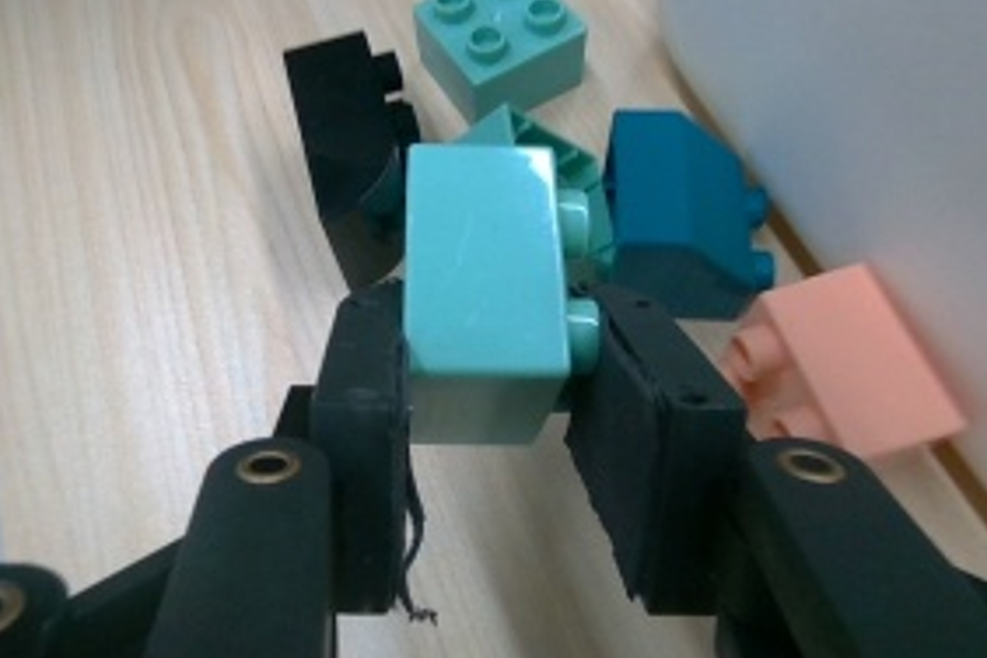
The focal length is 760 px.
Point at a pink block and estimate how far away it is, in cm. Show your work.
Position in the image: (827, 369)
Endpoints: (791, 285), (872, 456)
Apparent span = √((872 - 791)² + (456 - 285)²) = 189 px
Real span ≈ 3.1 cm
Depth = focal length · real span / apparent span = 760 · 3.1 / 189 = 12.5 cm
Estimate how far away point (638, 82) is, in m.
0.195
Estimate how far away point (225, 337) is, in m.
0.174
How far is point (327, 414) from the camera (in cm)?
7.2
